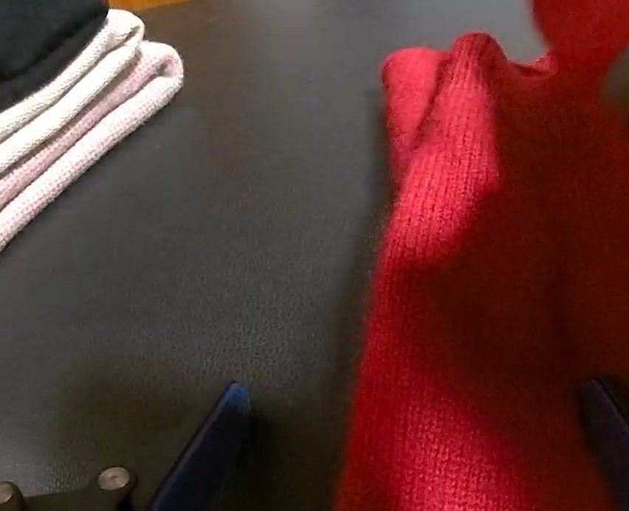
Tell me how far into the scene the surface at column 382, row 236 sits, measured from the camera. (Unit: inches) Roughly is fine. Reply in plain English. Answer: Along the camera's viewing axis, the surface at column 382, row 236 is 6 inches out.
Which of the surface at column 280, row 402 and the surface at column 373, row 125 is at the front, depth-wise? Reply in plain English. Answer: Looking at the surface at column 280, row 402 and the surface at column 373, row 125, the camera sits closer to the surface at column 280, row 402.
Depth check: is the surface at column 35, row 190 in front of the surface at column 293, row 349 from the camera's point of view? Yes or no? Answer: No
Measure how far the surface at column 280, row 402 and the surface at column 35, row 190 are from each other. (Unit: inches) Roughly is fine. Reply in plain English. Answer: Measured in 3D, the distance from the surface at column 280, row 402 to the surface at column 35, row 190 is 7 inches.
